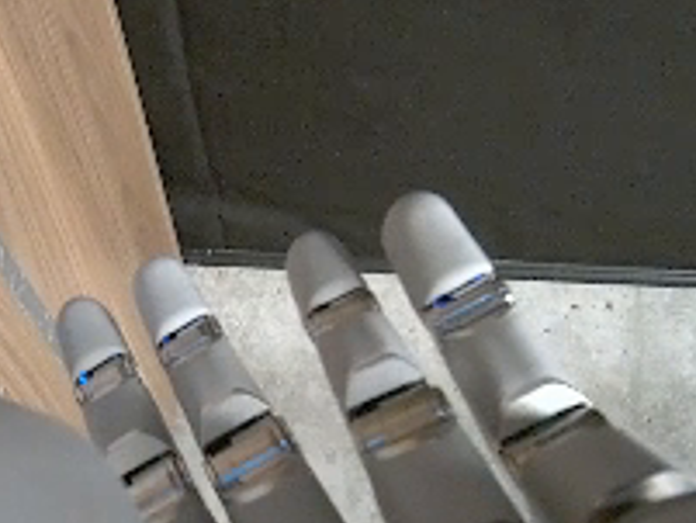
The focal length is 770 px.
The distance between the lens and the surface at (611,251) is 855 millimetres.
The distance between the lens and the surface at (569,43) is 635 millimetres.
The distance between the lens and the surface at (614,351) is 984 millimetres.
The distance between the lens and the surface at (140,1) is 608 millimetres.
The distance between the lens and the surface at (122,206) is 657 millimetres.
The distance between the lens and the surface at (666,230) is 823 millimetres.
